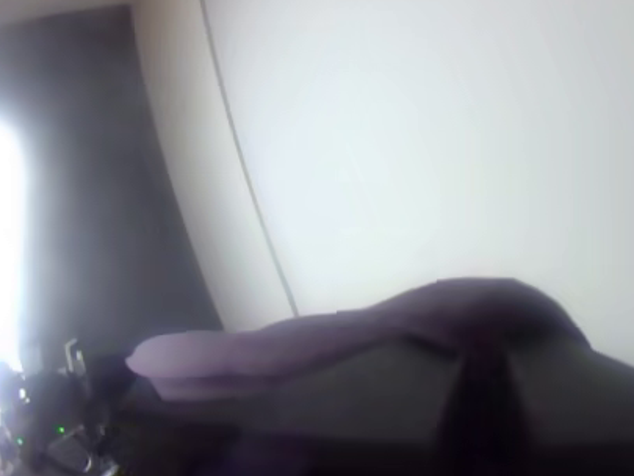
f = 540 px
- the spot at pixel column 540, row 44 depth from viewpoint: 72 cm
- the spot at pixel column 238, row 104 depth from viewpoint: 142 cm
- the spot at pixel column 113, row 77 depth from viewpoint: 187 cm
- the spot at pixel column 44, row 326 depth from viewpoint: 173 cm
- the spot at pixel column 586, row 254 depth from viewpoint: 79 cm
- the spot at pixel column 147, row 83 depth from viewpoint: 188 cm
